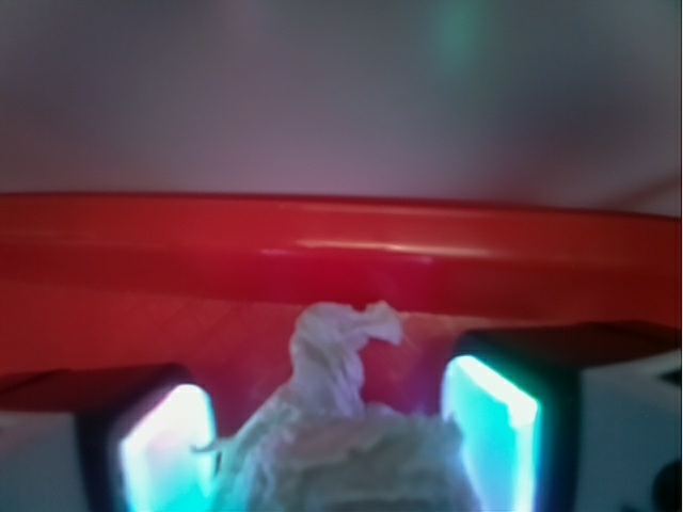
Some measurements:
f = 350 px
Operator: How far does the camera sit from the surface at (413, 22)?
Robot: About 9.8 centimetres
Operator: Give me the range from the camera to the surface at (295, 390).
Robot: About 7.0 centimetres
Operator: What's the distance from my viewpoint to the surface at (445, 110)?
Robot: About 8.9 centimetres
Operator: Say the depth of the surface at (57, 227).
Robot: About 8.1 centimetres
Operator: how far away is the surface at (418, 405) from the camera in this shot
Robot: About 7.0 centimetres
